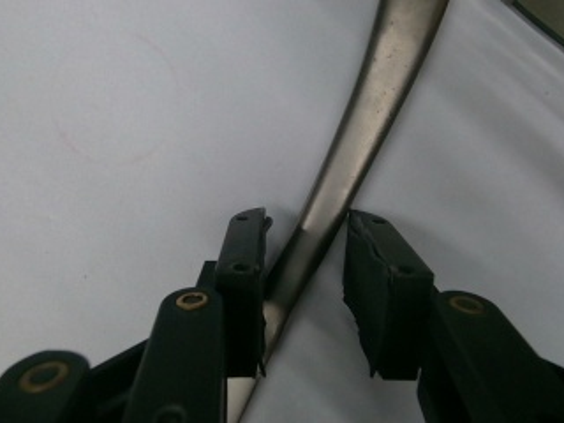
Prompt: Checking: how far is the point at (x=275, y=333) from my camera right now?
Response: Depth: 4.3 in.

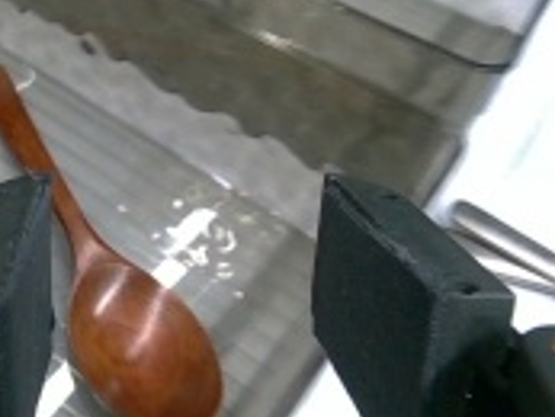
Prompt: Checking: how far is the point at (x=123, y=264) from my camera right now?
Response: Depth: 9.2 in.

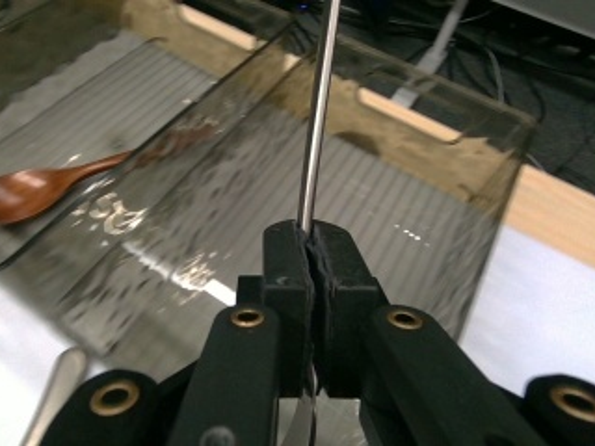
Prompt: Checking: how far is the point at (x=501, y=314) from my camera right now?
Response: Depth: 10.8 in.

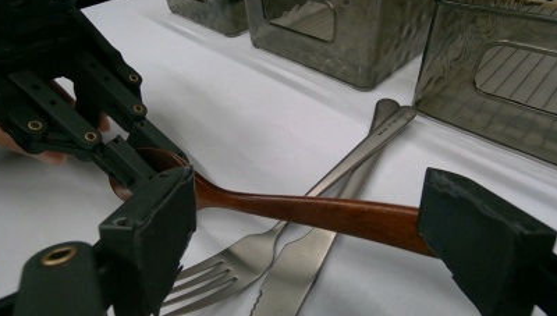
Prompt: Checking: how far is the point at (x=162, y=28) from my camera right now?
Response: Depth: 15.2 in.

